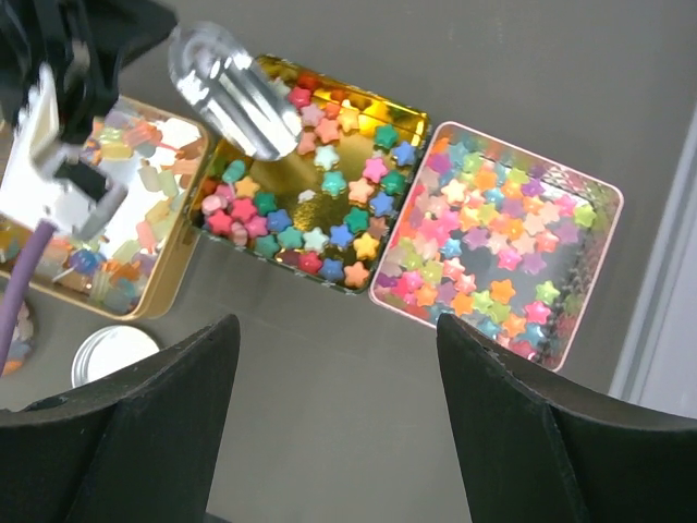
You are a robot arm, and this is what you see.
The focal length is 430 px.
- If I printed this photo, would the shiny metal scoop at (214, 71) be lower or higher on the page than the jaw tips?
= higher
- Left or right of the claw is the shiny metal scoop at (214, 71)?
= left
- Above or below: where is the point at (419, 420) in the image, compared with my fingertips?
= below
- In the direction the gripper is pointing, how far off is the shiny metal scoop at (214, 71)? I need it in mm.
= 229
